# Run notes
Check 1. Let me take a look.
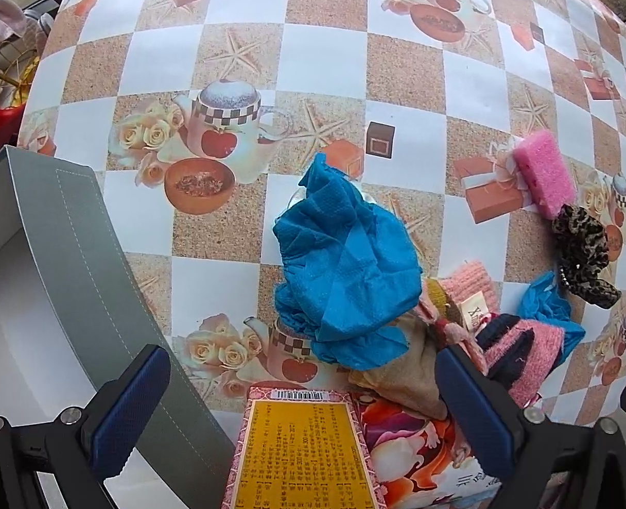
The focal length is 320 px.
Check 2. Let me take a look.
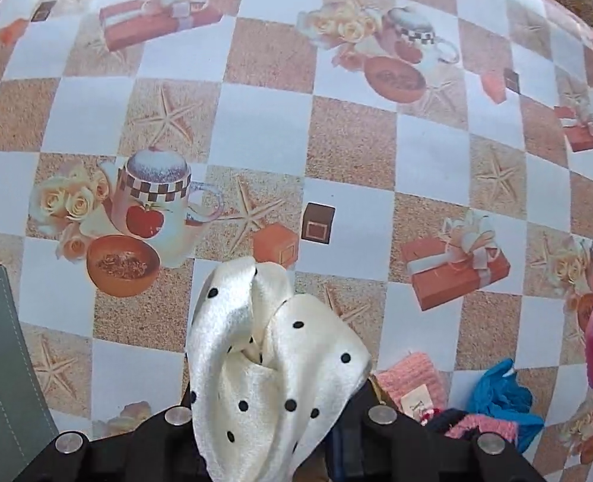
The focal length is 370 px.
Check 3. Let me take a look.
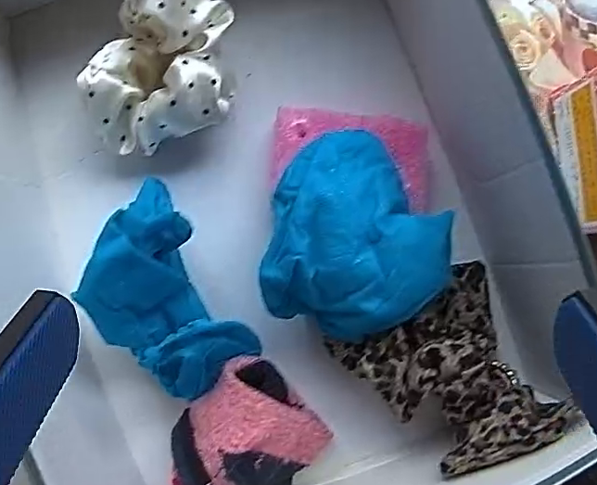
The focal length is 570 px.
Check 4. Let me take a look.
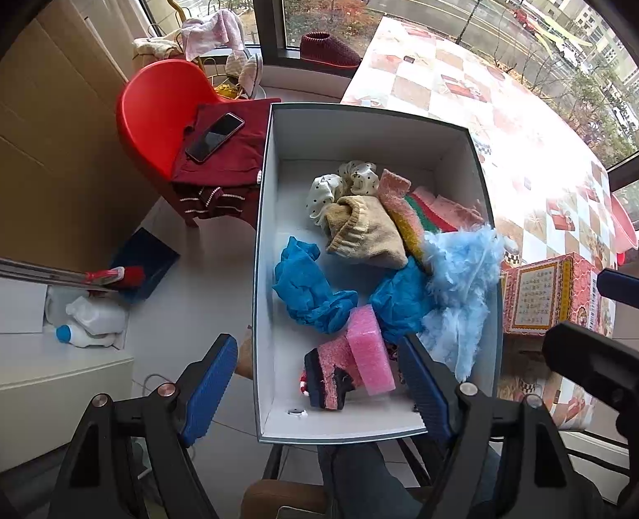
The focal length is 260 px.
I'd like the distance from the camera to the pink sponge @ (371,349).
approx. 18.4 cm
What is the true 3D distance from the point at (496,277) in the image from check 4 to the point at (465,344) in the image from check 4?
approx. 6.0 cm
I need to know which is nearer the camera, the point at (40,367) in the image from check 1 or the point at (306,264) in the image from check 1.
the point at (306,264) in the image from check 1
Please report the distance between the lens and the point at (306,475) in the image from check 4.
approx. 68.8 cm
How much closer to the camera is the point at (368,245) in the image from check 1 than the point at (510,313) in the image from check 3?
12.7 cm
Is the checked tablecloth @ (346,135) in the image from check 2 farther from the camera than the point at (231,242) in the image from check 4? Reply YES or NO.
NO
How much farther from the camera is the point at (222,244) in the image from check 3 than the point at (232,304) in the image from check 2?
19.1 cm
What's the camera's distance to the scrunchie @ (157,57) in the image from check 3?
approx. 23.9 cm
